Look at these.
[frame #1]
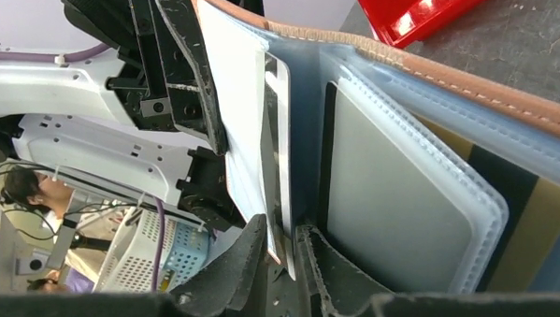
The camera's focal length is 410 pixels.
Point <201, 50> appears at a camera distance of 18.2 centimetres.
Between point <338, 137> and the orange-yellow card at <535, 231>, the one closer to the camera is the orange-yellow card at <535, 231>.
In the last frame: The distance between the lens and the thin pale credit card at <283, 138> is 11.2 centimetres.
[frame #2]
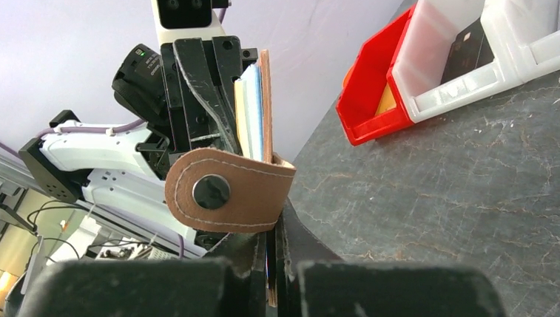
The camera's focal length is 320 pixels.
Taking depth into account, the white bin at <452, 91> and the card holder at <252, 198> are 31.6 centimetres apart.
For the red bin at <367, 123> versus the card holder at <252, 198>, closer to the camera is the card holder.
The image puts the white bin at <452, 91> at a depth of 33.4 centimetres.
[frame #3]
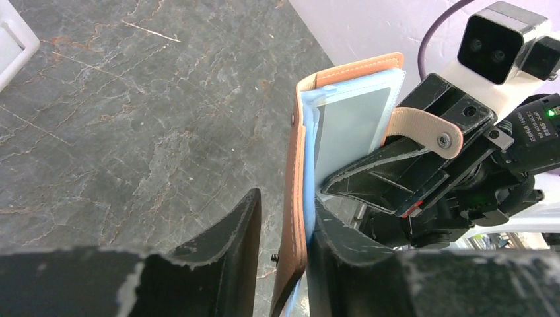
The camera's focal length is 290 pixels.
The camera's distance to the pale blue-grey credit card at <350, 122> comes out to 16.1 centimetres.
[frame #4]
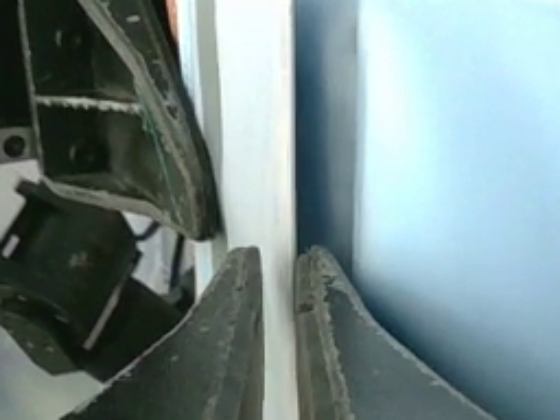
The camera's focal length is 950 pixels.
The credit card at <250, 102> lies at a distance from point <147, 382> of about 7.6 centimetres.
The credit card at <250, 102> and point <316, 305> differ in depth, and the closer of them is point <316, 305>.
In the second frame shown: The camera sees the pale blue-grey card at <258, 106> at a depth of 12.3 centimetres.
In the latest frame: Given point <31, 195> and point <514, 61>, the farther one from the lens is point <31, 195>.
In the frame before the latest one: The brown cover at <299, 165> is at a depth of 10.3 centimetres.
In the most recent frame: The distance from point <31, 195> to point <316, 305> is 42.9 centimetres.
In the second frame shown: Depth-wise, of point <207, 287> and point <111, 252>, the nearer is point <207, 287>.
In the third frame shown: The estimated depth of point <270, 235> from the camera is 35.3 centimetres.
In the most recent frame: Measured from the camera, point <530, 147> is 10.7 centimetres away.
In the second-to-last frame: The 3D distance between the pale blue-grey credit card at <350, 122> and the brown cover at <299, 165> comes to 7.0 centimetres.
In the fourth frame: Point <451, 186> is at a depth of 12.1 centimetres.
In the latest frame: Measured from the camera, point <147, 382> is 9.3 centimetres away.
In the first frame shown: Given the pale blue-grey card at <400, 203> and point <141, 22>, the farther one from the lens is point <141, 22>.
